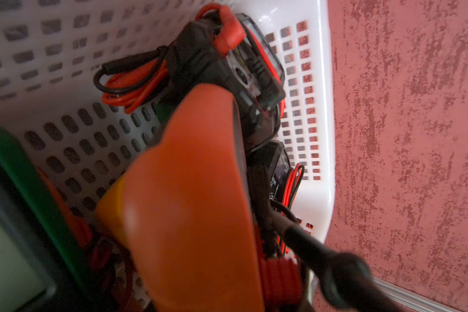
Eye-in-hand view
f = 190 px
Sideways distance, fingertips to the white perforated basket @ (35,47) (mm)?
Something like 77 mm to the left.
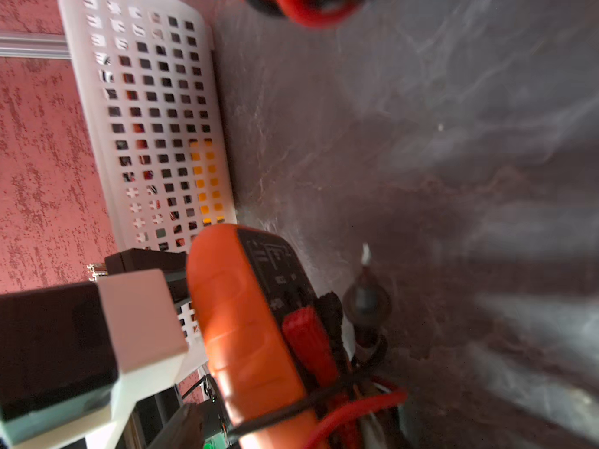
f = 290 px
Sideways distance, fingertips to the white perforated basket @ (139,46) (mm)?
Something like 98 mm to the left.
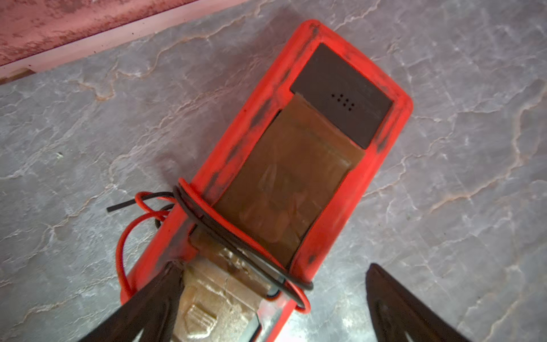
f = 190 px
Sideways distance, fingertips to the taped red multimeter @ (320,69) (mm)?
Something like 26 mm to the right.
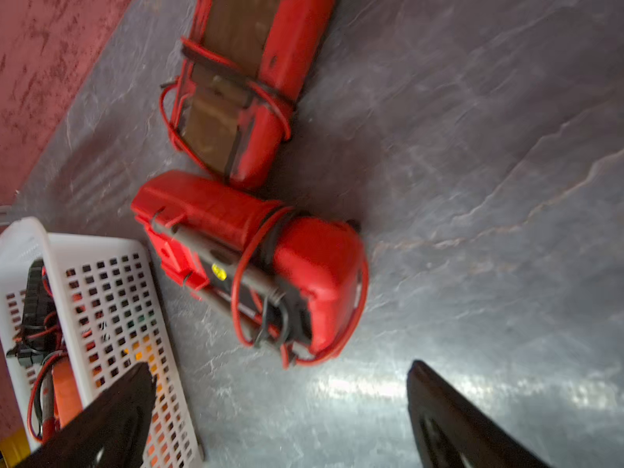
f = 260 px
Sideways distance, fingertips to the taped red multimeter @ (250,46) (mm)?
Something like 17 mm to the left.
